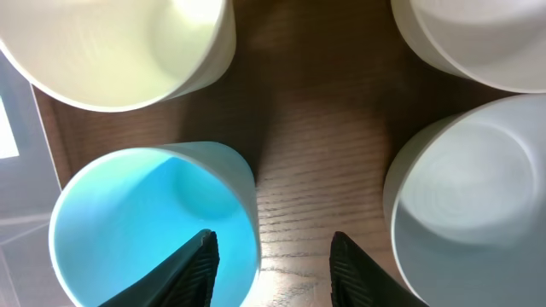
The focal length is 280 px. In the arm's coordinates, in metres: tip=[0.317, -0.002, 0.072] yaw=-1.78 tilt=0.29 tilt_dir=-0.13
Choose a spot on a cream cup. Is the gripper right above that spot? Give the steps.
Cream cup: pixel (120, 43)
Where the gripper would land: (273, 188)
Offset right in the image ≈ -0.077 m
Offset up in the image ≈ 0.083 m
Image right, in the arm's axes = (cos(yaw), sin(yaw)) = (cos(-1.78), sin(-1.78)) = (-0.208, -0.978)
Image up, in the arm's axes = (-sin(yaw), cos(yaw)) = (0.978, -0.208)
Move = offset right · image right + offset up · image up = -0.077 · (-0.208, -0.978) + 0.083 · (0.978, -0.208) = (0.097, 0.058) m
Goal = tip + move = (0.317, -0.002) + (0.097, 0.058) = (0.414, 0.056) m
Length of the move = √(0.097² + 0.058²) = 0.113 m
Lined up (within 0.02 m)? 0.113 ≥ 0.02, so no
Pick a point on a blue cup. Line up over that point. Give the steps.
Blue cup: pixel (146, 223)
Where the gripper would land: (273, 188)
Offset right in the image ≈ -0.065 m
Offset up in the image ≈ -0.008 m
Image right, in the arm's axes = (cos(yaw), sin(yaw)) = (cos(-1.78), sin(-1.78)) = (-0.208, -0.978)
Image up, in the arm's axes = (-sin(yaw), cos(yaw)) = (0.978, -0.208)
Move = offset right · image right + offset up · image up = -0.065 · (-0.208, -0.978) + (-0.008) · (0.978, -0.208) = (0.006, 0.065) m
Goal = tip + move = (0.317, -0.002) + (0.006, 0.065) = (0.323, 0.063) m
Length of the move = √(0.006² + 0.065²) = 0.065 m
Lined up already (within 0.02 m)? 0.065 ≥ 0.02, so no
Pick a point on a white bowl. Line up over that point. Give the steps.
White bowl: pixel (478, 196)
Where the gripper would land: (273, 188)
Offset right in the image ≈ 0.127 m
Offset up in the image ≈ -0.003 m
Image right, in the arm's axes = (cos(yaw), sin(yaw)) = (cos(-1.78), sin(-1.78)) = (-0.208, -0.978)
Image up, in the arm's axes = (-sin(yaw), cos(yaw)) = (0.978, -0.208)
Move = offset right · image right + offset up · image up = 0.127 · (-0.208, -0.978) + (-0.003) · (0.978, -0.208) = (-0.029, -0.124) m
Goal = tip + move = (0.317, -0.002) + (-0.029, -0.124) = (0.288, -0.126) m
Length of the move = √((-0.029)² + (-0.124)²) = 0.127 m
Lined up already (within 0.02 m)? 0.127 ≥ 0.02, so no
